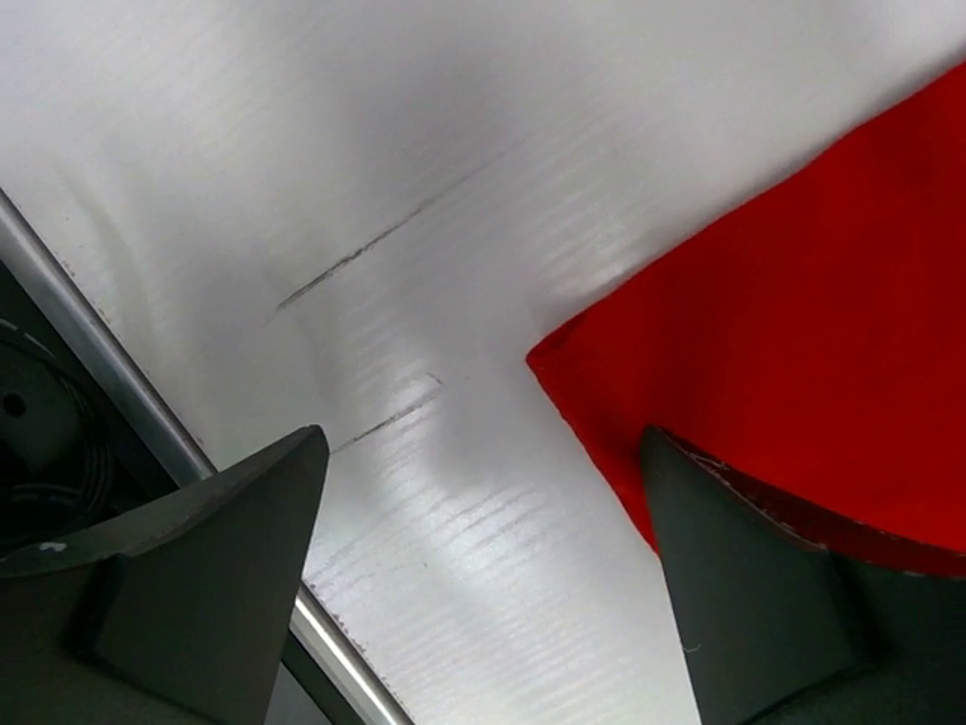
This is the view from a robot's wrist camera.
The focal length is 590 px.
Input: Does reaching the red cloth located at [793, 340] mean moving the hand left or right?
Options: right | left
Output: right
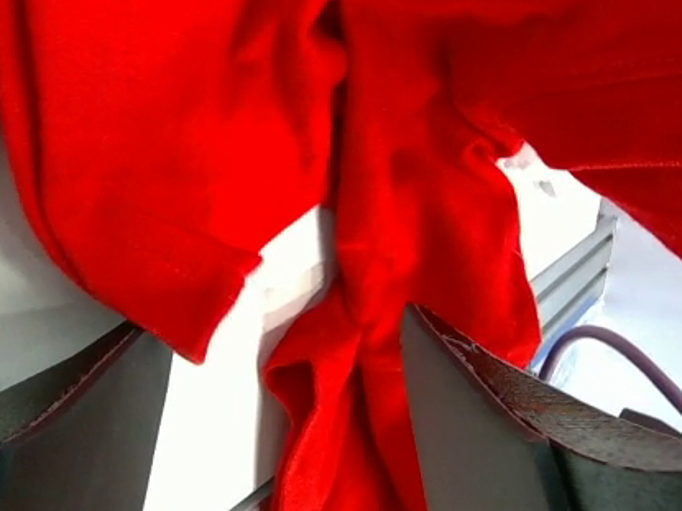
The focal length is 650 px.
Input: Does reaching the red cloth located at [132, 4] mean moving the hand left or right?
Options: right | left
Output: left
